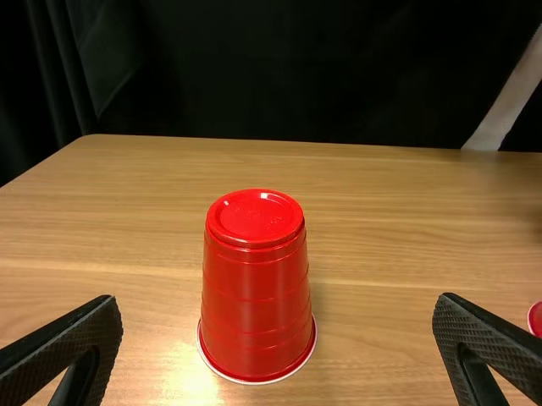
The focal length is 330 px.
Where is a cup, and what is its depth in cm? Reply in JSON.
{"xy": [257, 326], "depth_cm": 20.4}
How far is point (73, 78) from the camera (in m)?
0.62
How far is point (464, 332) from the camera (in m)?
0.07
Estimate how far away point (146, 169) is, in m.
0.51
